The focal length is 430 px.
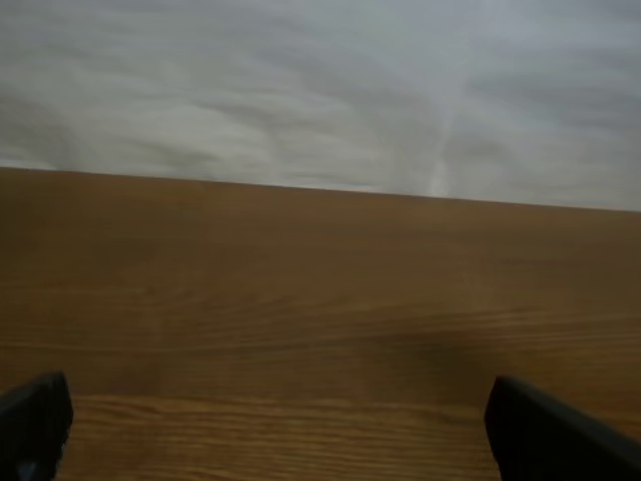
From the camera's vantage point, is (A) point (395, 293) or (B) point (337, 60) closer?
(A) point (395, 293)

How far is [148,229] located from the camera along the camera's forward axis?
1.616 ft

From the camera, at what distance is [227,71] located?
0.560m

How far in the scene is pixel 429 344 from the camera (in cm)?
39.0

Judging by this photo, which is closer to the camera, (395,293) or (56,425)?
(56,425)

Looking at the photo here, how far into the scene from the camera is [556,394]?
359 millimetres

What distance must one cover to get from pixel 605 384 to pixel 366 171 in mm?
389

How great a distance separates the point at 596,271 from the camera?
1.791 feet

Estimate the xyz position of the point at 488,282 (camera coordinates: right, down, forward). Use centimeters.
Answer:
(18.0, 4.6, 49.1)

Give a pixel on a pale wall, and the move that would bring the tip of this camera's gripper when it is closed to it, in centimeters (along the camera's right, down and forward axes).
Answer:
[283, 80], offset (-4.0, -24.8, 47.9)

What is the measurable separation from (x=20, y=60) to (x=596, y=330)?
2.402 ft

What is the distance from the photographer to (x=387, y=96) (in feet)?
1.972

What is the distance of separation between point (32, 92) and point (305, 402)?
21.41 inches

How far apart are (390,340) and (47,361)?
0.923ft

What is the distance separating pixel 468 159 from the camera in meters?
0.661

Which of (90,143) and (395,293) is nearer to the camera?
(395,293)

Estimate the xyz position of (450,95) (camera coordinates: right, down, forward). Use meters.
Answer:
(0.175, -0.197, 0.610)

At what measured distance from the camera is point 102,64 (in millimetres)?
537
